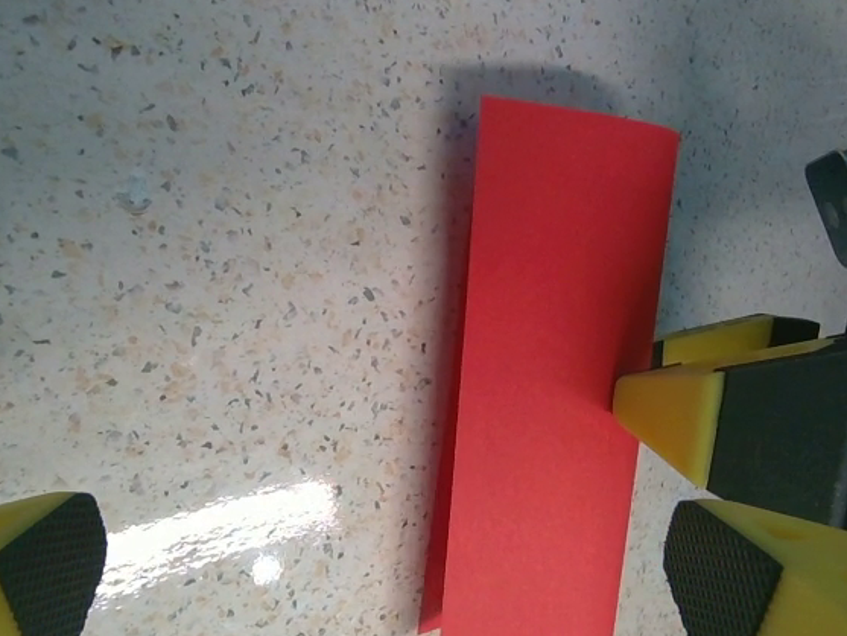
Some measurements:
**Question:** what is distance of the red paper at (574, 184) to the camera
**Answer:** about 7.7 in

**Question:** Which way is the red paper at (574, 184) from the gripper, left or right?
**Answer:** right

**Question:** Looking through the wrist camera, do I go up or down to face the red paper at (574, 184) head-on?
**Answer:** up

